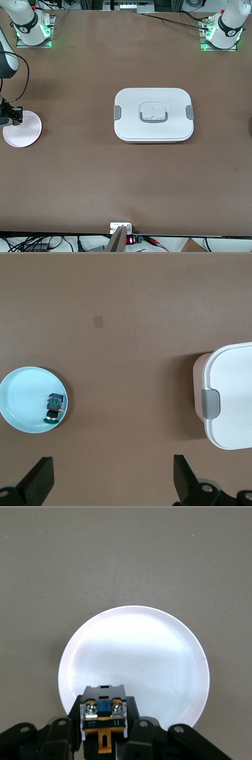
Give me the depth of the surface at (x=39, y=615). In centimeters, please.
26.8 cm.
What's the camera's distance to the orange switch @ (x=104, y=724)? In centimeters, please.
11.6 cm.
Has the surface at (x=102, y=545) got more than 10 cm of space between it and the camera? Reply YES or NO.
YES.
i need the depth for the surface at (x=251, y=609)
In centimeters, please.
26.3 cm.
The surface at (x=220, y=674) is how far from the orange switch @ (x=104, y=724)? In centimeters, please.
20.3 cm.
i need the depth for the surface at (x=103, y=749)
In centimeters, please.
11.3 cm.
